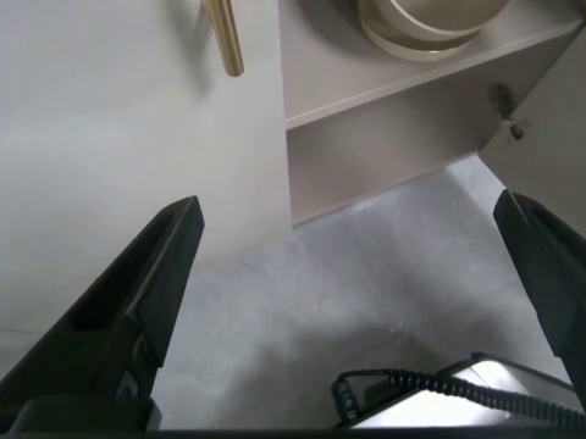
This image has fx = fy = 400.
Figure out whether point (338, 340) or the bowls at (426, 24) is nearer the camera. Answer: bowls at (426, 24)
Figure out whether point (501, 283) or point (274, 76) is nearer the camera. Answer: point (274, 76)
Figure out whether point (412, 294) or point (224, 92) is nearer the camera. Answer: point (224, 92)
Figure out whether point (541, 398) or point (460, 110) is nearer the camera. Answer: point (541, 398)
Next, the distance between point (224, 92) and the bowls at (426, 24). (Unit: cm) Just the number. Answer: 21.2
